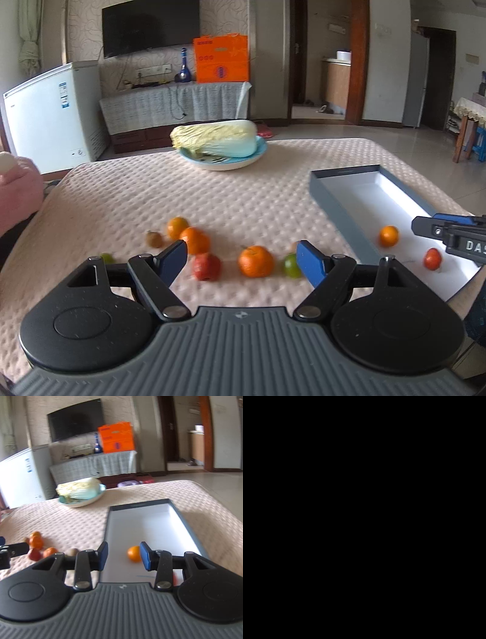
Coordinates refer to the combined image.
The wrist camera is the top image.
Which of the two, the red fruit at (207, 266) or the orange box at (222, 57), is further from the camera?
The farther one is the orange box.
What's the minimum gripper opening that fits around the red fruit at (207, 266), in cm? Round it.
I'd estimate 3 cm.
Estimate the distance from the camera to the green fruit at (291, 265). Report lengths in cm. Round it.
That's 25 cm.
How far do you reckon the cabbage at (215, 138) is from the table at (243, 189), in cm? Round it.
14 cm
Which sits further from the lens, the table at (243, 189) or the small brown fruit at (154, 239)?
The table is further.
